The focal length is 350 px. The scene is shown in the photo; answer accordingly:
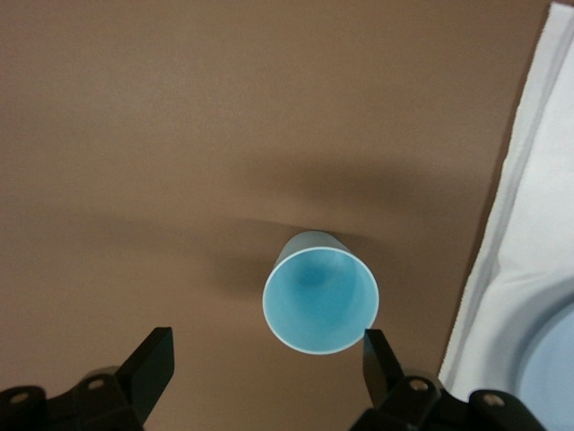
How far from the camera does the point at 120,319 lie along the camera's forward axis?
30.8cm

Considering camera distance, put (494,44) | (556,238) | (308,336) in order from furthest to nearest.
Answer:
(556,238) > (494,44) > (308,336)

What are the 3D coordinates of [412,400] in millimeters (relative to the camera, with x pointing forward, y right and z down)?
(100, 35, 52)

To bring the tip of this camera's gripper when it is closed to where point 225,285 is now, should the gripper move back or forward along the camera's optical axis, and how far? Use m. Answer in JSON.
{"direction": "forward", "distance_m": 0.140}

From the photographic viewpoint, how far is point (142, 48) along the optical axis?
0.264 meters

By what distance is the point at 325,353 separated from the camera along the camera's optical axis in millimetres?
238

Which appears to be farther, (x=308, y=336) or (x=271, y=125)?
(x=271, y=125)

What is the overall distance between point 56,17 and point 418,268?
0.350m

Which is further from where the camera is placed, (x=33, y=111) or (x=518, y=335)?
(x=518, y=335)

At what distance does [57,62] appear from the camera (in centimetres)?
26.5

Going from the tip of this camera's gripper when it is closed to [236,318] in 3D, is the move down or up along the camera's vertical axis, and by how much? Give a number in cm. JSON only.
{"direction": "down", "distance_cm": 2.6}

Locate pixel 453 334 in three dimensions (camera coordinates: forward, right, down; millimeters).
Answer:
(320, 151, 106)

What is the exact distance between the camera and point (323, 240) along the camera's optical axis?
0.258 metres

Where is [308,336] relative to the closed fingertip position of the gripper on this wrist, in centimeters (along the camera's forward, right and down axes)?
(8.4, 2.4, 2.1)

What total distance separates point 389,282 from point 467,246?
0.244 feet

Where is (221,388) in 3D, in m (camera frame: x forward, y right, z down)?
(0.324, -0.064, 0.158)

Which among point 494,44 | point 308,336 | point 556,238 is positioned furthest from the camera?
point 556,238

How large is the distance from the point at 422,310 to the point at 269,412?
175 millimetres

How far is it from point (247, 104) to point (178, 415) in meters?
0.292

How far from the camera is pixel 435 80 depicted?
27.3cm

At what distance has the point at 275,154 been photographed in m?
0.283

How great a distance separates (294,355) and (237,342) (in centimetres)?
5.4

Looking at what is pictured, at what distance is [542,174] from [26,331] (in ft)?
1.533

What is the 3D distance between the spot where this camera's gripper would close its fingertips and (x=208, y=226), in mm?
153

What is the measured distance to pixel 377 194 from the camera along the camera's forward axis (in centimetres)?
29.1

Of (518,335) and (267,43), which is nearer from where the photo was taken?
(267,43)

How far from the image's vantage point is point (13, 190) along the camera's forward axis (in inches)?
11.15
